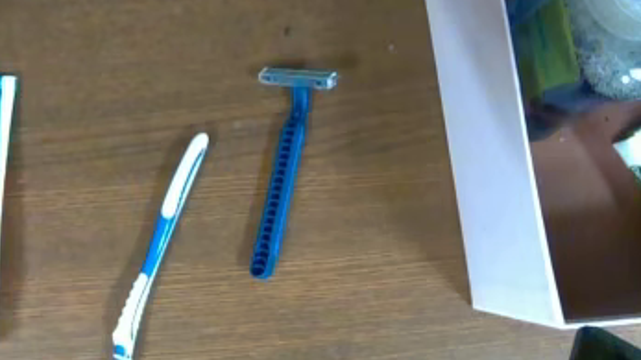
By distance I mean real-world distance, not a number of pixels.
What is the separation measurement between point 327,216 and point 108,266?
0.393 ft

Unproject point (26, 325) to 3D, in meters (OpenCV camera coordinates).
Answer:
(-0.152, 0.075, 0.303)

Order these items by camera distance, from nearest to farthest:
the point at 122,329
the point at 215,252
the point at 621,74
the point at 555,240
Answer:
the point at 621,74 < the point at 122,329 < the point at 215,252 < the point at 555,240

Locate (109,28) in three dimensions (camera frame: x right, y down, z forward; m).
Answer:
(-0.119, -0.086, 0.328)

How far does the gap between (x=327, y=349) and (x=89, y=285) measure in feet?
0.424

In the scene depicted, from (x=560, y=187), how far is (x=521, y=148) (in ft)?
0.356

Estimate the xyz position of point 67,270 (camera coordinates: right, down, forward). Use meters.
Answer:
(-0.133, 0.047, 0.309)

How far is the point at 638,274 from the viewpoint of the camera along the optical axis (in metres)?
0.344

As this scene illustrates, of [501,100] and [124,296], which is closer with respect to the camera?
[501,100]

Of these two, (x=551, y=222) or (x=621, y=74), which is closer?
(x=621, y=74)

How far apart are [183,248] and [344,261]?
0.283 feet

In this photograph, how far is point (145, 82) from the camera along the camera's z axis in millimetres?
326

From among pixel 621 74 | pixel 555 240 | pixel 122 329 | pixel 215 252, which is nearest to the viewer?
pixel 621 74

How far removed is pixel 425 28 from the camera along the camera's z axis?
350 mm

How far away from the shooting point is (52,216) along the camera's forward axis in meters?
0.311

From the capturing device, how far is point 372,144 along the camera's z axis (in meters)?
0.337

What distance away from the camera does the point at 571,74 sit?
0.260 metres

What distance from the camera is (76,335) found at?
0.305 metres

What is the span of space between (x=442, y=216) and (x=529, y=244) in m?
0.084

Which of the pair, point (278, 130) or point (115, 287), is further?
point (278, 130)

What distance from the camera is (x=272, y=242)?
315mm

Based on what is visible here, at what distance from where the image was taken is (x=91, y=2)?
1.078ft

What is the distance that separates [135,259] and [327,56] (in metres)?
0.154
